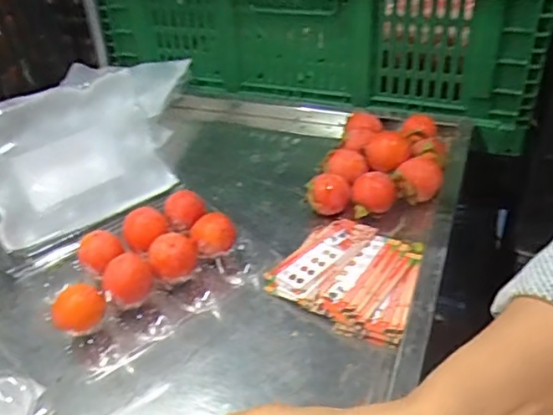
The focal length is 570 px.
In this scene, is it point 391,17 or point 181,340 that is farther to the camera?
point 391,17

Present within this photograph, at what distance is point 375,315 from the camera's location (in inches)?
18.55

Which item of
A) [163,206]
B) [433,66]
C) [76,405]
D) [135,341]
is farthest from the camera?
[433,66]

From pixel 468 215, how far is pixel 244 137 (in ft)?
1.048

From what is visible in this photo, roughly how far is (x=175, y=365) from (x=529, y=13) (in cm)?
52.0

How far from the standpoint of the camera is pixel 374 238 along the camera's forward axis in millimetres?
547

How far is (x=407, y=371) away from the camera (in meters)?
0.425

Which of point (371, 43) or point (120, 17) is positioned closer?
point (371, 43)

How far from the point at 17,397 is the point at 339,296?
25.9cm

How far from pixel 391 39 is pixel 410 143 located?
0.159 meters

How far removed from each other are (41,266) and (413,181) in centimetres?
37.4

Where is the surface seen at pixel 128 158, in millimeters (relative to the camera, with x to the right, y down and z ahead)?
(-159, -53, 605)

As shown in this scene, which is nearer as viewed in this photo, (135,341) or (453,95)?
(135,341)

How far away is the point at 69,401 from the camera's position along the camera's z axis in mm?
435

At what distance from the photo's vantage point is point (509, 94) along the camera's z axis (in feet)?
2.262

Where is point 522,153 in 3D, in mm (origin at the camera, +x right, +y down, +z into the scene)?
(300, -66, 715)

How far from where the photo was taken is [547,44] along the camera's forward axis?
0.645 m

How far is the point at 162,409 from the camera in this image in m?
0.434

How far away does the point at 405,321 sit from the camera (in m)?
0.468

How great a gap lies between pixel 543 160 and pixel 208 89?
0.450 meters

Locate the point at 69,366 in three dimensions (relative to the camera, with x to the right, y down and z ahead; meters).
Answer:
(-0.169, 0.129, 0.455)

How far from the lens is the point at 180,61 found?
2.723 ft

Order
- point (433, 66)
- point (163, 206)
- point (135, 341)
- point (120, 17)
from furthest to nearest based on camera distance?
1. point (120, 17)
2. point (433, 66)
3. point (163, 206)
4. point (135, 341)
